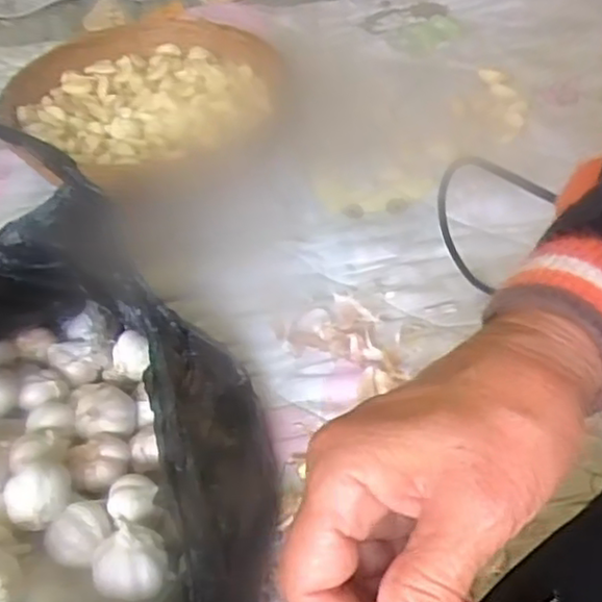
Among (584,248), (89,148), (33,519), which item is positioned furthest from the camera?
(89,148)

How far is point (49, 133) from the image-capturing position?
0.593 meters

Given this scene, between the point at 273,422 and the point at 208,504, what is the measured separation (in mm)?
101

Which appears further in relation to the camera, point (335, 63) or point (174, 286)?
point (335, 63)

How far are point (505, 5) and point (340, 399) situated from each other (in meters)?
0.568

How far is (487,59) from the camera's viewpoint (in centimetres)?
72.4

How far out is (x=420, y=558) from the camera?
19.7cm

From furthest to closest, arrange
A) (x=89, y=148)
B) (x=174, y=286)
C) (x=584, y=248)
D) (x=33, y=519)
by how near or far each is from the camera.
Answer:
1. (x=89, y=148)
2. (x=174, y=286)
3. (x=33, y=519)
4. (x=584, y=248)

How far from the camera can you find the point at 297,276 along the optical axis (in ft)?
1.748

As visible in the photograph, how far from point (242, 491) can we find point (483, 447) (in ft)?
0.708

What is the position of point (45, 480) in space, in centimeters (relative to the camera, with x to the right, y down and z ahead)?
(-13.1, 9.2, 36.6)

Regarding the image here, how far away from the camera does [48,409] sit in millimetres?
425

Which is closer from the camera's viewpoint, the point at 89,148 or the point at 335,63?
the point at 89,148

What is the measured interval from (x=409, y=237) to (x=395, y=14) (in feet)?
1.264

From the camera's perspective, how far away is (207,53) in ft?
2.241

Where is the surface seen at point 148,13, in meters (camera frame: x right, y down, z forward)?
(-0.209, -0.395, 0.968)

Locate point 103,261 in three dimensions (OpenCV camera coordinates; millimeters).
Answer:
(-124, -25, 447)

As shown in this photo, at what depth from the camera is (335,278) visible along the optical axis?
0.534 meters

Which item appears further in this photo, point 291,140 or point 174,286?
point 291,140

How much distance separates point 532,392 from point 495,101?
52.4 cm

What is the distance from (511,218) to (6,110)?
42.9 cm

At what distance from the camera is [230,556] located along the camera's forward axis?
1.148ft

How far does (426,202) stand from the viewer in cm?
58.0
